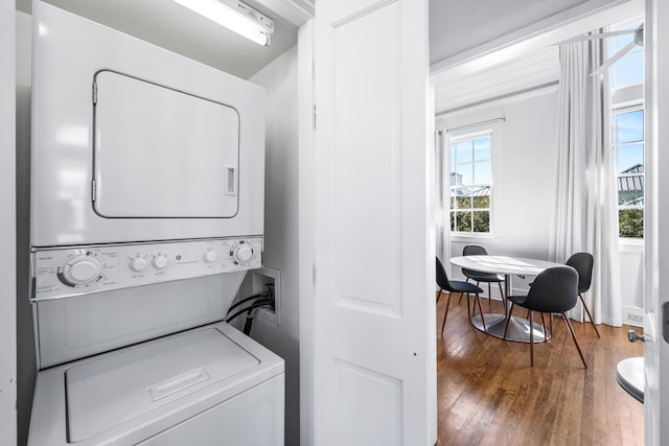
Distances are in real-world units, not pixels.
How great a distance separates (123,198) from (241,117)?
1.78ft

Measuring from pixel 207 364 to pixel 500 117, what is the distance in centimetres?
455

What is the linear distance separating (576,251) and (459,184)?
1.76 metres

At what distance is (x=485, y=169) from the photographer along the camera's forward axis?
4180mm

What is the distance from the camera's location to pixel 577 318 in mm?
3182

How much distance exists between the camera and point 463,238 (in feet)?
14.4

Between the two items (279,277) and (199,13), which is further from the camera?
(279,277)

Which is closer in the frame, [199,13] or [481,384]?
[199,13]

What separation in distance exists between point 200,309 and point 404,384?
1.02m

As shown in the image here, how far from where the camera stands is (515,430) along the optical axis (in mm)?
1613

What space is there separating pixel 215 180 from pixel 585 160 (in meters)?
4.01

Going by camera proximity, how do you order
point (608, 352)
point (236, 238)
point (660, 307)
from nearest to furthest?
point (660, 307), point (236, 238), point (608, 352)

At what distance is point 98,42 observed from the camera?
83 cm

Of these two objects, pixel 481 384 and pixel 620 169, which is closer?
pixel 481 384

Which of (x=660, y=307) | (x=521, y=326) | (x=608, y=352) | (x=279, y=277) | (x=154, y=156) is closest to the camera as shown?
(x=660, y=307)

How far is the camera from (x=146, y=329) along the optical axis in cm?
120

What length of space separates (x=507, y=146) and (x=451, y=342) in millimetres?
2884

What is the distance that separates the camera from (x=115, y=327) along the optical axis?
113 cm

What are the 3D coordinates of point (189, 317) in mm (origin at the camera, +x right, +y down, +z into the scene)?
(-710, 462, 1335)

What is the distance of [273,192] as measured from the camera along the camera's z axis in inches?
59.0

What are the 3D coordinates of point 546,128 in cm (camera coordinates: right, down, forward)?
(280, -125, 360)

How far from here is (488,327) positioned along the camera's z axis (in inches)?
116

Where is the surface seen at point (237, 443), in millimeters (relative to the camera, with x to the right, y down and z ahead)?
(-306, 698, 861)
